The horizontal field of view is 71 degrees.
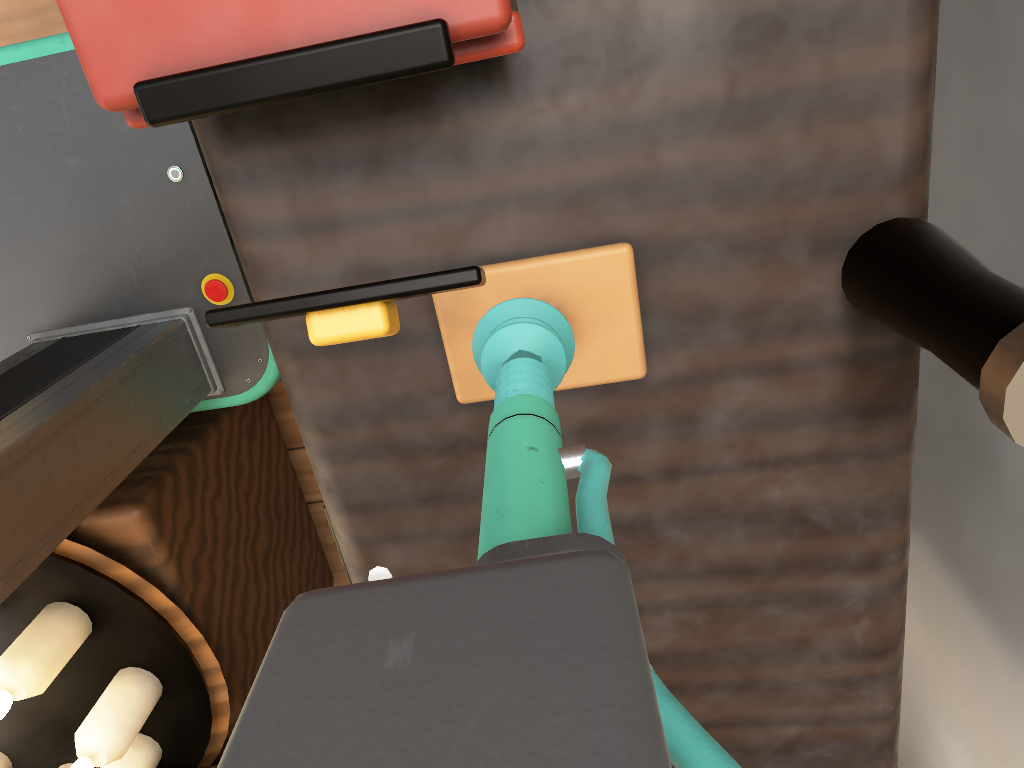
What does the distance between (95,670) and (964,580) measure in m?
1.172

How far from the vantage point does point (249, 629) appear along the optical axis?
1.205m

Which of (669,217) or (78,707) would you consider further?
(78,707)

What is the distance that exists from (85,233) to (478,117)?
0.811 m

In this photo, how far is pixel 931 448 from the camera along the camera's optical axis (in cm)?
92.6

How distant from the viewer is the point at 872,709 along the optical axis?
651mm

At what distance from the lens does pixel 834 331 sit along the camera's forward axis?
50.2 cm

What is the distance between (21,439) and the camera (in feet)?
2.390

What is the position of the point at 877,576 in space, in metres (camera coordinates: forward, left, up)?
(0.588, -0.298, -0.157)

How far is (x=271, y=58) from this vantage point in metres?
0.345

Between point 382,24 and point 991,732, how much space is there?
1022 millimetres

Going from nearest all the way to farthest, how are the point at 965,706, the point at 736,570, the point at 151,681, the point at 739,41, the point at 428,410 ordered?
the point at 739,41, the point at 428,410, the point at 736,570, the point at 965,706, the point at 151,681

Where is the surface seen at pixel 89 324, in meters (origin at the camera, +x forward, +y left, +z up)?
(1.072, 0.628, 0.088)

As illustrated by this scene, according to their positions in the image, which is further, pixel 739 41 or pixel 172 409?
pixel 172 409

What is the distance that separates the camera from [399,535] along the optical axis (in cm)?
59.6

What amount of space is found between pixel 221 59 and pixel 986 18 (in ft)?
2.280

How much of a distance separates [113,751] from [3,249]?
71.0 cm

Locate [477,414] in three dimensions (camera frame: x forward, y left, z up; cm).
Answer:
(54.4, 2.6, -2.3)

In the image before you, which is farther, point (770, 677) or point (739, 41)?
point (770, 677)

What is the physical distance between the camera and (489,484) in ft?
0.483

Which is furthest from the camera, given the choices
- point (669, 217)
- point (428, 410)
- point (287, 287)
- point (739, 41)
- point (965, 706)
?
point (965, 706)

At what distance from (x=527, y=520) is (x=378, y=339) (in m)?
0.410

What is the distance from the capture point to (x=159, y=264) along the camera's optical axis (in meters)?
1.033
